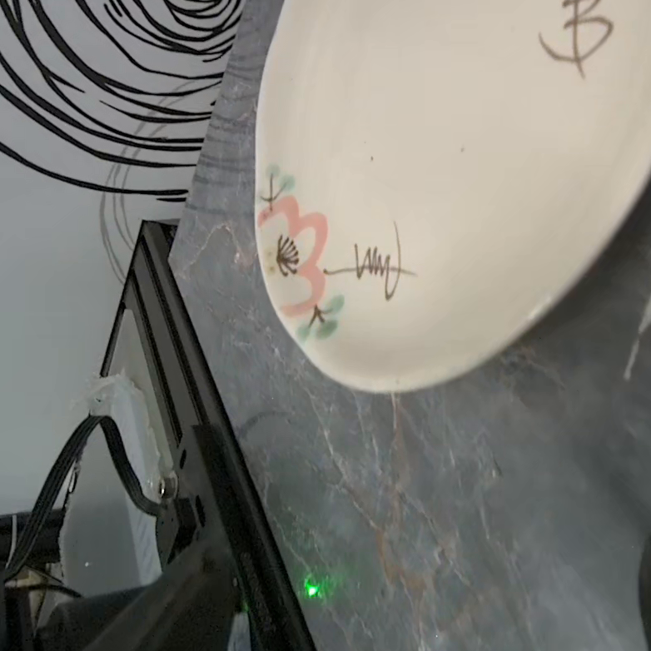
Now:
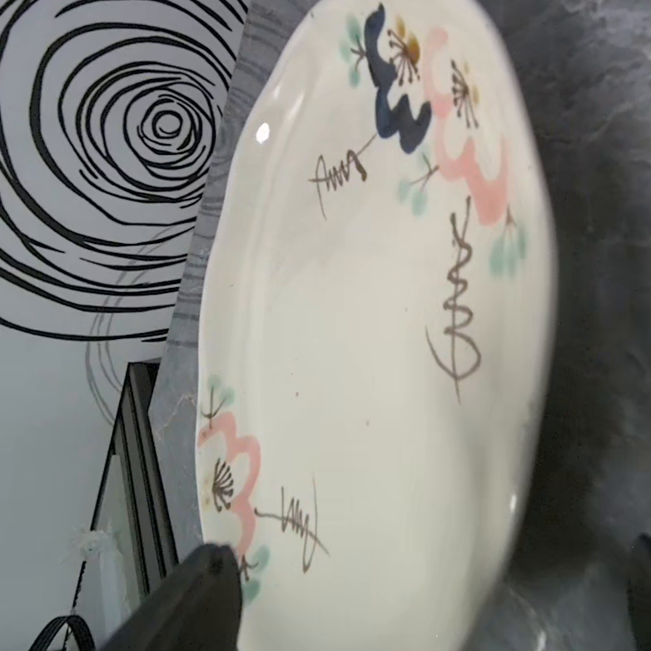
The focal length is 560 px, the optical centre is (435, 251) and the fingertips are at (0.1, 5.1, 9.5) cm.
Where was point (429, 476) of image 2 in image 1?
[543, 160]
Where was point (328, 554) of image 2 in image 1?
[414, 276]
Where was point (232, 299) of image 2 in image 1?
[292, 92]
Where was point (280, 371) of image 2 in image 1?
[348, 149]
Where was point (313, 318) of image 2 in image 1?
[390, 87]
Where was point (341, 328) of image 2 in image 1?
[427, 82]
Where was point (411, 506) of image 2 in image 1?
[521, 194]
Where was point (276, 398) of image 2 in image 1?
[346, 171]
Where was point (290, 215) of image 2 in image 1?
out of view
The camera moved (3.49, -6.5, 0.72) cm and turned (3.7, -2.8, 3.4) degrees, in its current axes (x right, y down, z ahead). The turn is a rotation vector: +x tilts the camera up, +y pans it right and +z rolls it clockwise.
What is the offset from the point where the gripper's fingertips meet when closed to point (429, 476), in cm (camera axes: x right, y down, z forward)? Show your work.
Match in image 1: (543, 160)
Lens distortion: small
Without the rotation = (543, 160) rotated by (-3.7, 2.8, -3.4) degrees = (566, 189)
Disparity in y = 189 - 476 = -287 px
Pixels from centre = 189 - 251 = -62 px
Depth = (focal length × move down - pixels from centre × move ahead) / disparity = (560 × (-6.5) - (-62) × 0.72) / (-287) = (-3640 - (-44.64)) / (-287) = -3595.36 / (-287) = 12.5 cm
Right of the camera ≈ -0.1 cm
Down from the camera ≈ 4.7 cm
From the fingertips = (right, down, depth) - fingertips = (-0.1, 4.7, 12.5) - (0.1, 5.1, 9.5) = (-0.2, -0.4, 3.0) cm
If I closed now, would that point be between the fingertips? no
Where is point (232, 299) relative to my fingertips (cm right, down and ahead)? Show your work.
Match in image 1: (292, 92)
Lens distortion: small, but non-square pixels can throw off triangulation
Depth ≈ 24.1 cm
Right of the camera ≈ -8.7 cm
Down from the camera ≈ 1.9 cm
From the fingertips = (right, down, depth) - fingertips = (-8.7, 1.9, 24.1) - (0.1, 5.1, 9.5) = (-8.8, -3.2, 14.6) cm
If I closed now, would that point be between the fingertips? no
